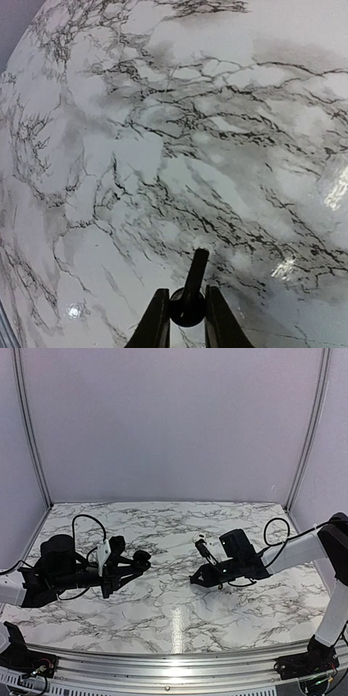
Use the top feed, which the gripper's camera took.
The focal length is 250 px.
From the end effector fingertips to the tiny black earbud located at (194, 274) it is 0.5 in.
